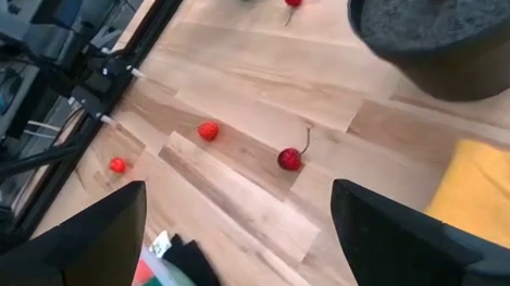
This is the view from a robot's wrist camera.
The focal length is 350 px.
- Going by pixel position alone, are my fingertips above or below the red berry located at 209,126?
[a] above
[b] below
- b
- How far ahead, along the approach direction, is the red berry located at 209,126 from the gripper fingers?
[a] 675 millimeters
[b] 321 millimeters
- b
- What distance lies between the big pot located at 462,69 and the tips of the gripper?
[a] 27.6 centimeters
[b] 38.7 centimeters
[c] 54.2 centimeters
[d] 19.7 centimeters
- d
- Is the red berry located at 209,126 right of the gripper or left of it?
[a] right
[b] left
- b
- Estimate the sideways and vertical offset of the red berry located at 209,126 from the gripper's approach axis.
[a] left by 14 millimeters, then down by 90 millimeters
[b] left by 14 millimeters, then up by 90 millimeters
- a
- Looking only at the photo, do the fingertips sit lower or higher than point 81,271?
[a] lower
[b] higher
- b
